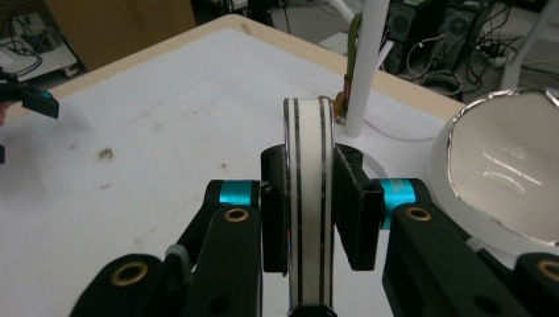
Tell me how far it is between the post at <365, 65> and the bowl at <506, 172>. Answer in centimetres. Return JSON.
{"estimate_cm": 16.6}
camera to the post at <365, 65> distance pls
Answer in centimetres. Return JSON.
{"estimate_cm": 27.5}
what depth is the bowl at <506, 172> at
Answer in centimetres. Return JSON.
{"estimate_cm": 26.7}
How far back is the surface at <28, 103> relative to the surface at <352, 161>, as seen by the camera in centimetres? Return JSON.
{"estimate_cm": 25.7}
